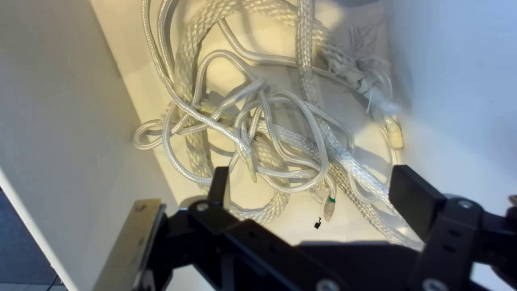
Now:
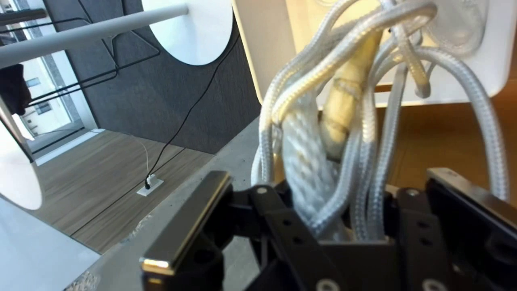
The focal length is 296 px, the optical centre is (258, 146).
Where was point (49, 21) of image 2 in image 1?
out of view
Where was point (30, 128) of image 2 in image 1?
out of view
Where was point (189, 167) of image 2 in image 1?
out of view
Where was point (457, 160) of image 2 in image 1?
out of view
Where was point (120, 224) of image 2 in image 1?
out of view
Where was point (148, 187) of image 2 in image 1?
out of view
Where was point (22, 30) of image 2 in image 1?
out of view
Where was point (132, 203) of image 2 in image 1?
out of view
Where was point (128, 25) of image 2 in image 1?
out of view
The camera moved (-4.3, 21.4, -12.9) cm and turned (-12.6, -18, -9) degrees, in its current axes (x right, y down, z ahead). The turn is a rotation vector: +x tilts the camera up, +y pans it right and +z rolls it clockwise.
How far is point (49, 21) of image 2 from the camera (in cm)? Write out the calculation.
Same point in image 1: out of view, so can't triangulate
Depth ≈ 209.3 cm
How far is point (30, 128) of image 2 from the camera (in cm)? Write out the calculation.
Same point in image 1: out of view, so can't triangulate
Depth ≈ 240.9 cm
